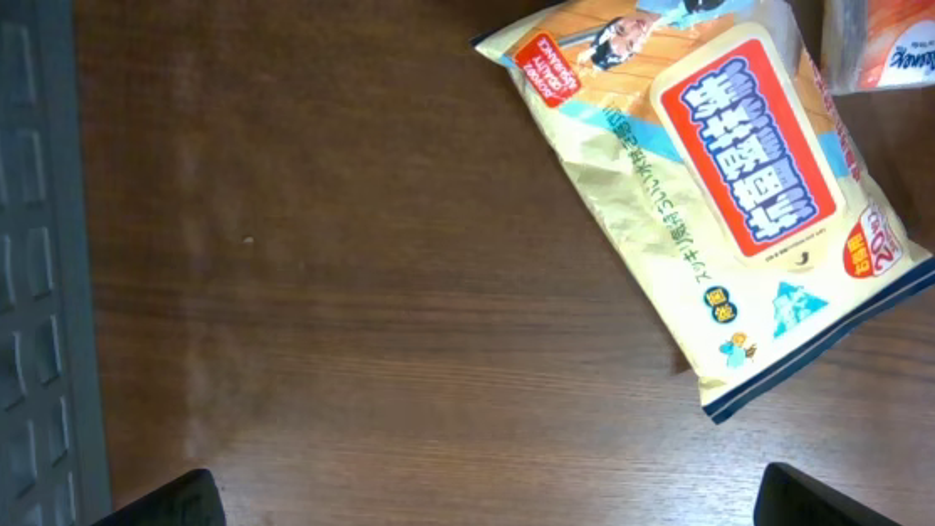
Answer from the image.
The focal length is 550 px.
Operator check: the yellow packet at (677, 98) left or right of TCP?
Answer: The yellow packet at (677, 98)? right.
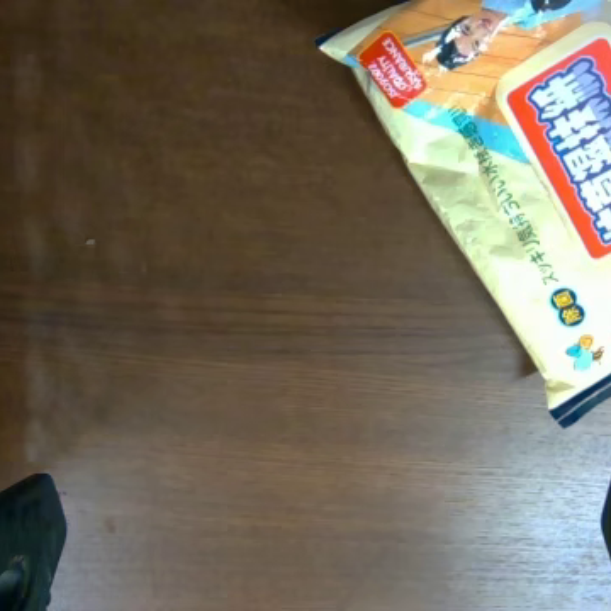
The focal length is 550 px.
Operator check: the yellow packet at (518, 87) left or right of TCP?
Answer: The yellow packet at (518, 87)? right.
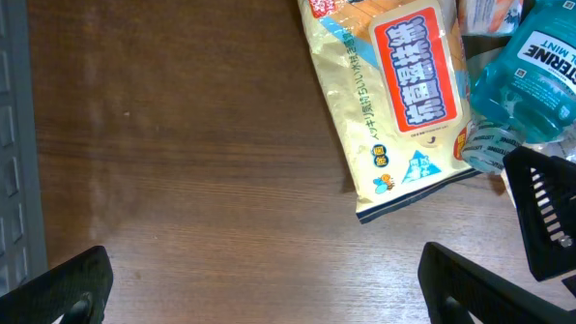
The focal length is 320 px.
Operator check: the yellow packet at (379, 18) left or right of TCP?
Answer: The yellow packet at (379, 18)? right.
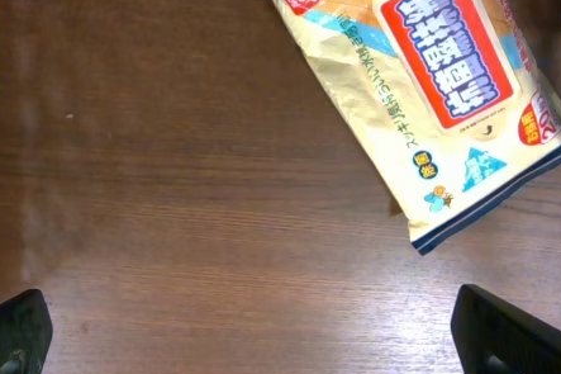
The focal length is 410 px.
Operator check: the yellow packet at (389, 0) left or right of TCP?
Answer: The yellow packet at (389, 0)? right.
